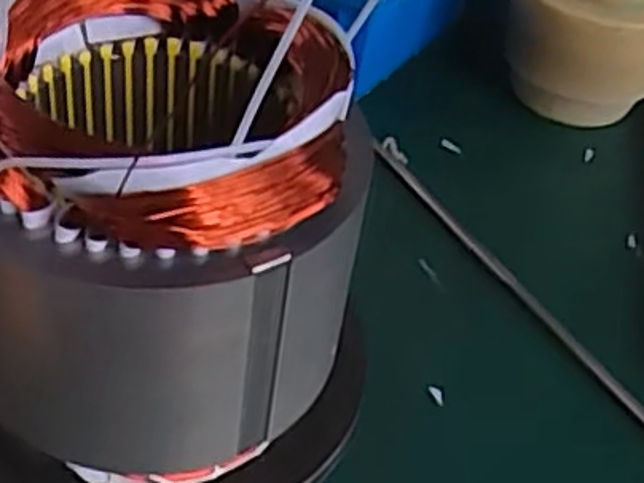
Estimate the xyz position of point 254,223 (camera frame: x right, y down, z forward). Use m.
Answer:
(-0.021, -0.006, 0.290)

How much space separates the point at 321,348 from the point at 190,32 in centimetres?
13.5

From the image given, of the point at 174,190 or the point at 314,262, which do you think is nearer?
the point at 174,190

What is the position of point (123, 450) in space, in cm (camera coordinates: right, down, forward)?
(-7.2, 7.5, 33.9)

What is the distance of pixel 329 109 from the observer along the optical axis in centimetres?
29.9

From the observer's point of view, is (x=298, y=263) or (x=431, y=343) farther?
(x=431, y=343)

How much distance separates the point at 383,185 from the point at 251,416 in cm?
24.1

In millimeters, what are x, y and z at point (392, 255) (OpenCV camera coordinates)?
(38, 7, 508)

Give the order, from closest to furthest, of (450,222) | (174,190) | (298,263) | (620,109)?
1. (174,190)
2. (298,263)
3. (450,222)
4. (620,109)

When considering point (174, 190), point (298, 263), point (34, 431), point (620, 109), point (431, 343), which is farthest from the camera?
point (620, 109)

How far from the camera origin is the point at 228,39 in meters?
0.37

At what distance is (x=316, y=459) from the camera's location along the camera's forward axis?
39.5 cm

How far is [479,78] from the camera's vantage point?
0.65m

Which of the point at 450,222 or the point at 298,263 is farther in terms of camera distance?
the point at 450,222

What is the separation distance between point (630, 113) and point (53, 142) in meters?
0.46

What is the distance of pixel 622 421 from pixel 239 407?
0.663 feet

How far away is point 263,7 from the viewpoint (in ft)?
1.15

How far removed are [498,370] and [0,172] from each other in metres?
0.27

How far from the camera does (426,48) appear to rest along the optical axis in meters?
0.68

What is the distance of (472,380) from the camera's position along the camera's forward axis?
0.46 meters

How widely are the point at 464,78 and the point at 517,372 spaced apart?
262 millimetres

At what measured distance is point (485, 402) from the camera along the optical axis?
450 mm

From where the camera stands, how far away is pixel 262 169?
284mm
